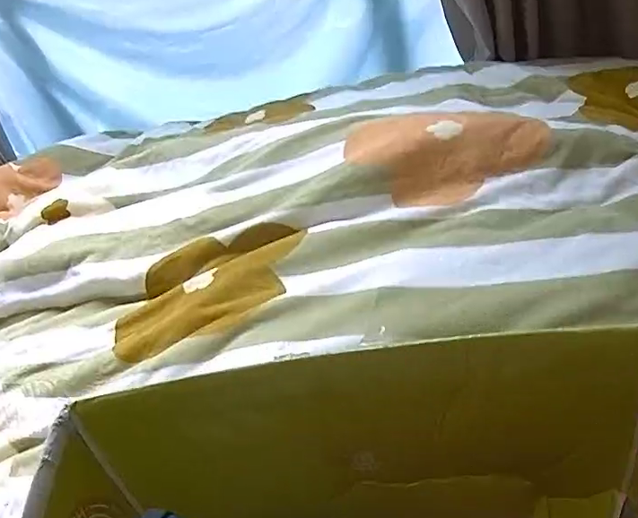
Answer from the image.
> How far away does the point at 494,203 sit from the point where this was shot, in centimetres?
70
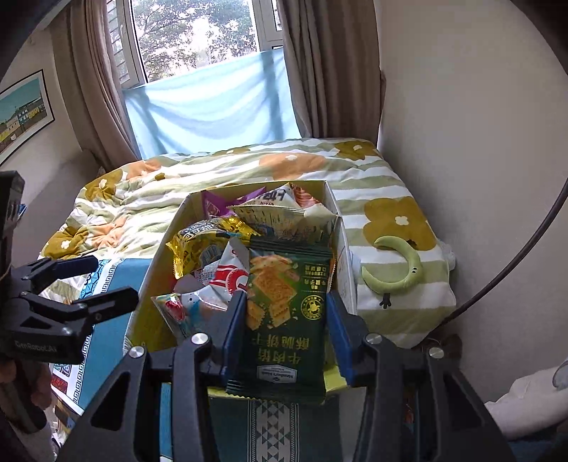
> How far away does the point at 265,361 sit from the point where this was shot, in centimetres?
10
